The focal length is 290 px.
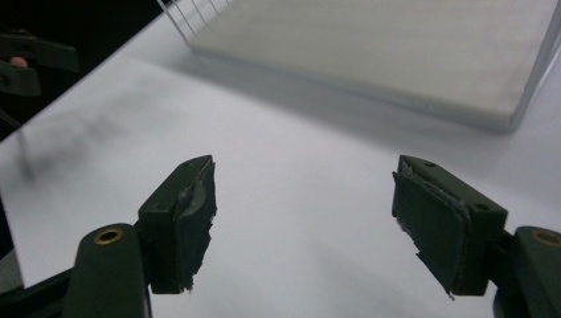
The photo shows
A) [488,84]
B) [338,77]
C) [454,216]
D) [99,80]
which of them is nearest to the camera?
[454,216]

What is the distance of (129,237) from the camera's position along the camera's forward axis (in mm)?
67

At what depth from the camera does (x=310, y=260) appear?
0.604ft

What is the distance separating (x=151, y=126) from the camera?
336mm

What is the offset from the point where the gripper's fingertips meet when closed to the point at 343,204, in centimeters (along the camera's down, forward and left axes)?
(2.5, 8.6, -3.5)

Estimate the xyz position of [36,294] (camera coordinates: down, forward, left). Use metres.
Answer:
(0.029, 0.060, 0.051)

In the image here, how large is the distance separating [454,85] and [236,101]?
0.657 ft

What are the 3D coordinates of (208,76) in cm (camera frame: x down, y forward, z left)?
(-10.2, 35.7, 8.9)

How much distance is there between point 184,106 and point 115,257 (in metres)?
0.30

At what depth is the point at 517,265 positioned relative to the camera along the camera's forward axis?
6.2 cm

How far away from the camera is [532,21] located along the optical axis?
0.682ft

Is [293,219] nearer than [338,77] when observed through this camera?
Yes

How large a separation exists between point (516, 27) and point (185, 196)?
0.861ft

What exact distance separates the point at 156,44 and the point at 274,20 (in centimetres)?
23.2

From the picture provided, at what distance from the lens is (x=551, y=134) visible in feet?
0.57

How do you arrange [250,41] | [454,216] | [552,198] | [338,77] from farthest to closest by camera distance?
[250,41] → [338,77] → [552,198] → [454,216]

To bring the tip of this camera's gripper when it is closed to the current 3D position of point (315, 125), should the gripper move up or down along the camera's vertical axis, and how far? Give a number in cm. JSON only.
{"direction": "up", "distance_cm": 3.5}

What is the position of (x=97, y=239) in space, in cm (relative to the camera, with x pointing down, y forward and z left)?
(1.9, 6.6, 4.2)

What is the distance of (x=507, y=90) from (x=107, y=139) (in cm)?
39.7

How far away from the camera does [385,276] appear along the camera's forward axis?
16.4cm

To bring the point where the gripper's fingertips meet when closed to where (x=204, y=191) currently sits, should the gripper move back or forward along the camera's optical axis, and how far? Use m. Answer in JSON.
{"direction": "back", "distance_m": 0.025}

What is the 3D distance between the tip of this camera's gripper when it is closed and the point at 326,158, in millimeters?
116

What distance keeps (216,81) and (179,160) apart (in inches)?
4.50

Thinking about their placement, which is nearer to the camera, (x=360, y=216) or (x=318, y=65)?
(x=360, y=216)

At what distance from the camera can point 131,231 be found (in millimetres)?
69

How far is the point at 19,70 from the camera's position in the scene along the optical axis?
242 mm
